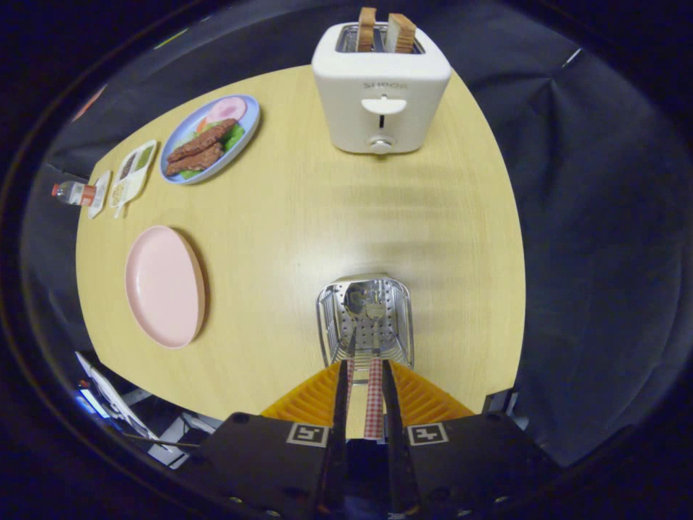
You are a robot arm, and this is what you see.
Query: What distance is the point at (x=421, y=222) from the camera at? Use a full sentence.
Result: Judging by eye, the point at (x=421, y=222) is 0.282 metres from the camera.
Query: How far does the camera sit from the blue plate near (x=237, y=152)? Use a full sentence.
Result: The camera sees the blue plate near (x=237, y=152) at a depth of 0.291 metres.
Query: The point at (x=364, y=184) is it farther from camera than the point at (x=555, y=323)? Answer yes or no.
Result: no
